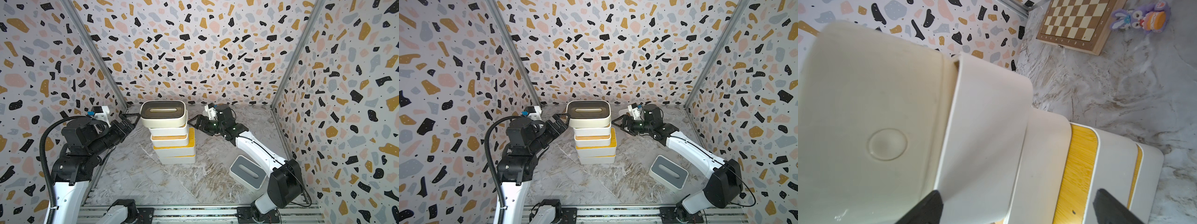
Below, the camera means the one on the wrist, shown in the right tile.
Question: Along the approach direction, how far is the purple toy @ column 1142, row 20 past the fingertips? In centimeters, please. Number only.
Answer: 24.2

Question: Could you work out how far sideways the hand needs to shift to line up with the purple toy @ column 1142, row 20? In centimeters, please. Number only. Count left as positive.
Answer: -21.0

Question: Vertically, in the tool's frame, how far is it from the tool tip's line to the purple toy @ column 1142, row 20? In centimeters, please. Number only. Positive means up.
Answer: 9.5

